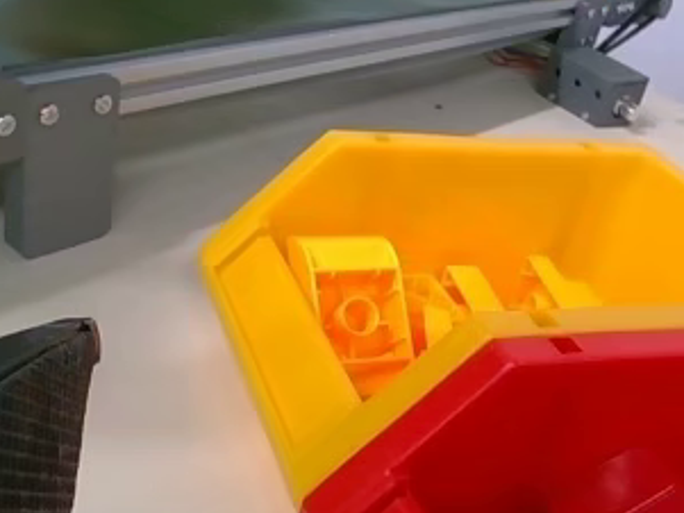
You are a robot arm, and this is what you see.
the depth at the spot at pixel (103,87)? A rough figure will do. 332 mm
the depth at the spot at pixel (26,103)? A rough figure will do. 306 mm
the depth at the spot at pixel (396,223)? A rough figure will do. 326 mm
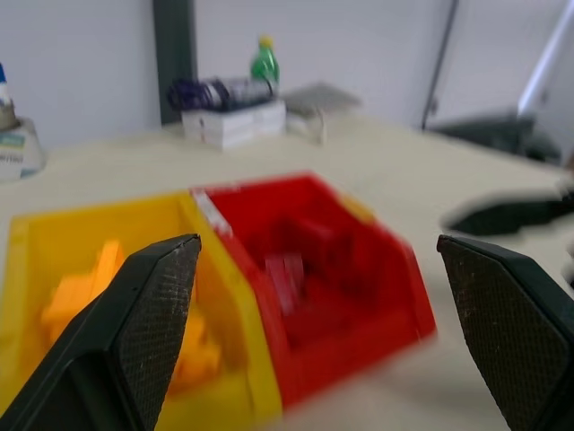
the depth at the spot at pixel (217,110)? A rough figure will do. 604 mm
the depth at the spot at pixel (150,334)? A rough figure will do. 68 mm
the depth at the spot at pixel (481,220)? A rough figure will do. 251 mm
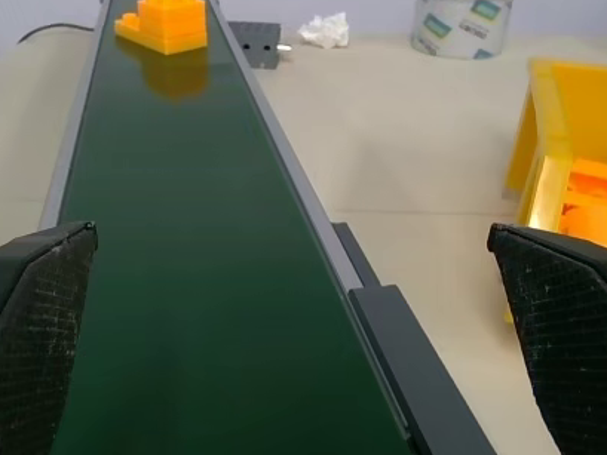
the depth at the spot at pixel (198,159)? A rough figure will do. 227 mm
the depth at the spot at pixel (215,273)? A rough figure will do. 167 mm
the depth at the spot at pixel (356,310)? A rough figure will do. 159 mm
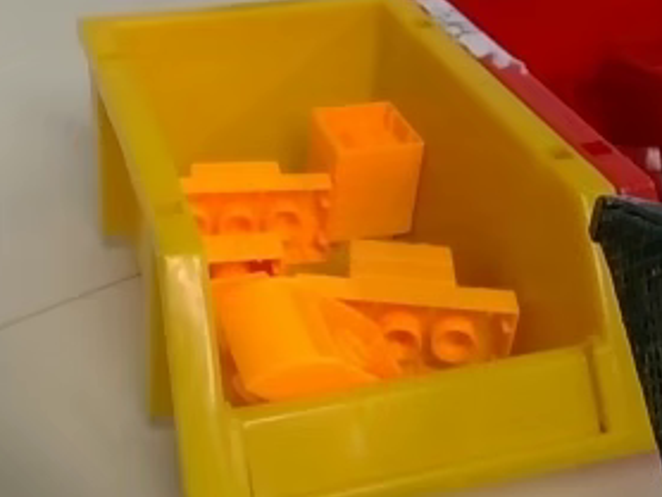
the depth at the spot at pixel (198,331)? A rough figure will do. 214 mm
the depth at the spot at pixel (267,481)? A rough figure will do. 216 mm
the depth at the spot at pixel (472,246)? A rough figure will do. 301 mm
